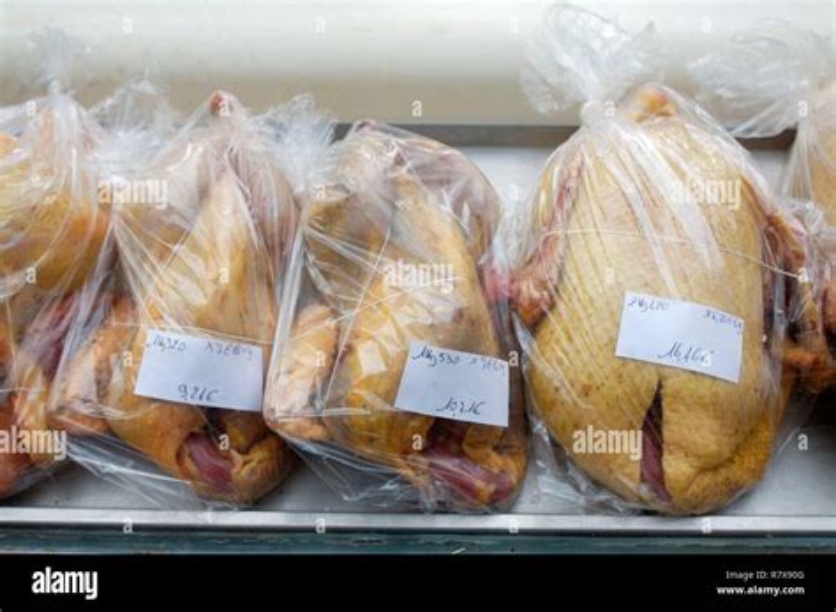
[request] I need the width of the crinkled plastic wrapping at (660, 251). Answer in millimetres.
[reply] 204 mm.
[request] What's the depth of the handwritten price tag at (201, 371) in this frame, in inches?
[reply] 39.1 in.
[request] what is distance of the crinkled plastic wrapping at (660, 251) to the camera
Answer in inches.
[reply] 39.2 in.
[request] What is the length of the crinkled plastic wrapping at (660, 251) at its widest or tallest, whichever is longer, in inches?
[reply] 13.8 in.
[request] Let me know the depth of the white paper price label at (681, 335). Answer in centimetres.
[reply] 97.7 cm.
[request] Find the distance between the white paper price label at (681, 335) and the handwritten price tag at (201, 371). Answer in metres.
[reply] 0.333 m.
